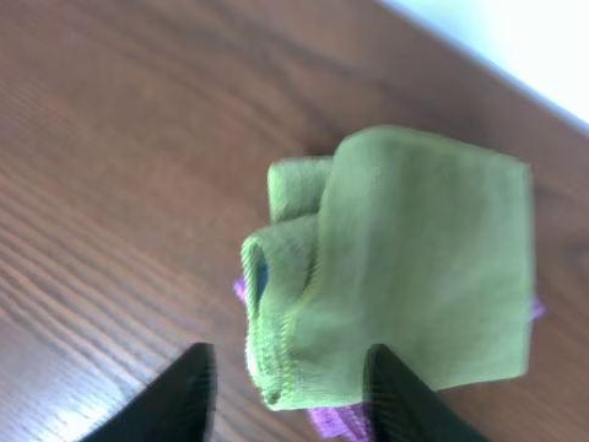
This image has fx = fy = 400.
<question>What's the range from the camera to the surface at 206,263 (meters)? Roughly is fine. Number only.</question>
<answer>0.27</answer>
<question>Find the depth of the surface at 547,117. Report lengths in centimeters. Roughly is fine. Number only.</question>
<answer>33</answer>
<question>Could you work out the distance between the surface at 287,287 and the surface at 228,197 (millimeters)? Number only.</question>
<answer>128</answer>
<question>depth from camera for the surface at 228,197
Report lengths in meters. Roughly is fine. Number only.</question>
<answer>0.28</answer>
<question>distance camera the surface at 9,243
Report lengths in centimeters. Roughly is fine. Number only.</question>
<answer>25</answer>
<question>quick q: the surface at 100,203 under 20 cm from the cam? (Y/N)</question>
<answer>N</answer>
